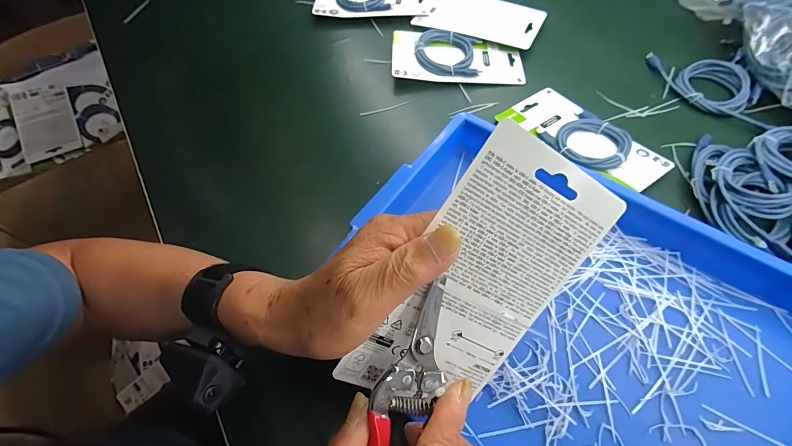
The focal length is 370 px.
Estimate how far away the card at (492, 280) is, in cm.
22.4
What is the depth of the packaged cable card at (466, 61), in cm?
51.8
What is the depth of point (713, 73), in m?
0.462
